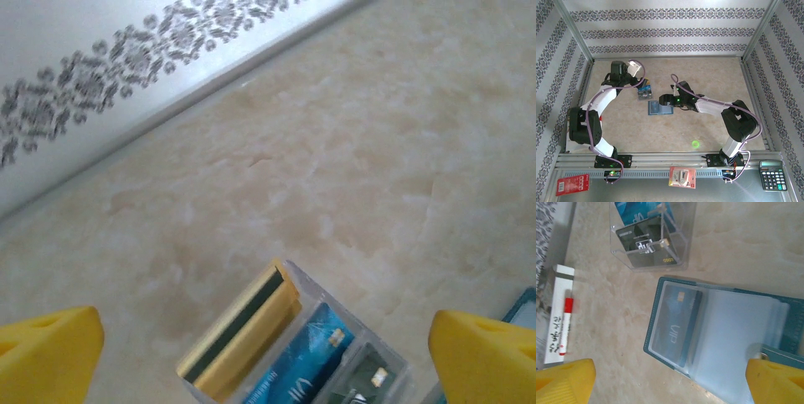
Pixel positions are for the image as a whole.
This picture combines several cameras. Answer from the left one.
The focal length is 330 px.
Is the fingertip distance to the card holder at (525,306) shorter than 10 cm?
no
